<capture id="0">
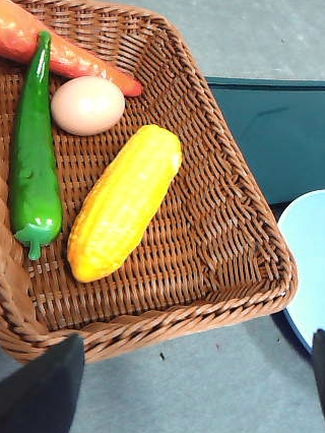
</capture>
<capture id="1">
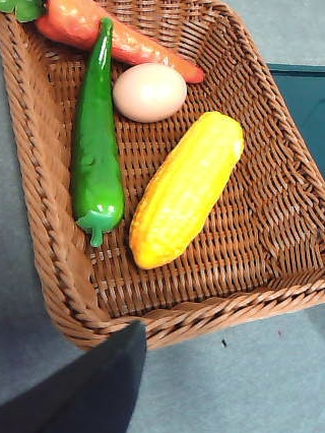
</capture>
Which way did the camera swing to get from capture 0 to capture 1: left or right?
left
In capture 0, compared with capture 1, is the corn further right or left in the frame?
left
